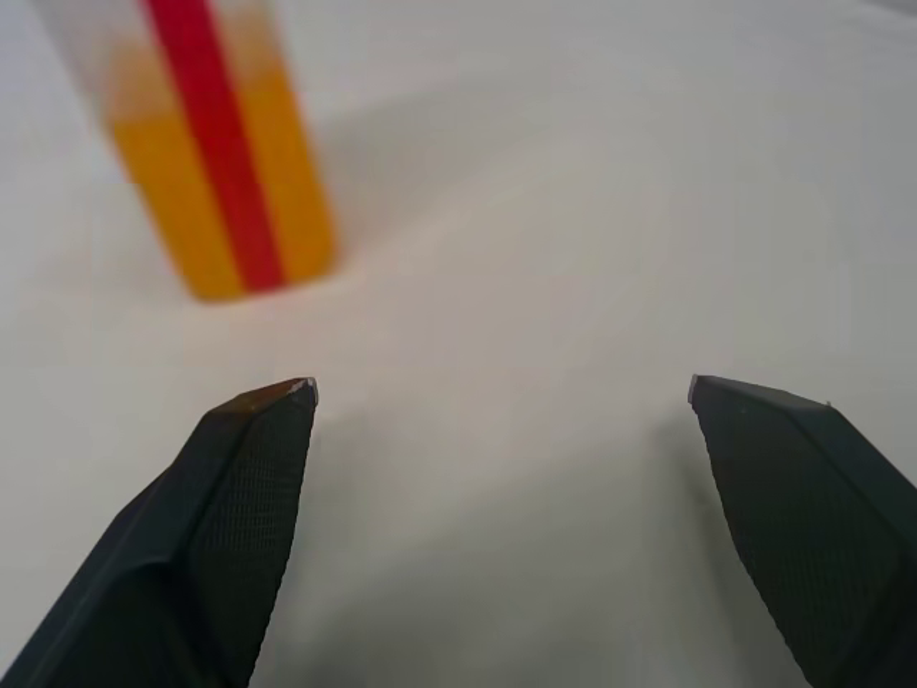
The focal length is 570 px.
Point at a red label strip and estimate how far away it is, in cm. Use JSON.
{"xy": [211, 132], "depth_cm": 12.4}
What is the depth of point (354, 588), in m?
0.096
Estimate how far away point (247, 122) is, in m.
0.125
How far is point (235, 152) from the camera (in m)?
0.129
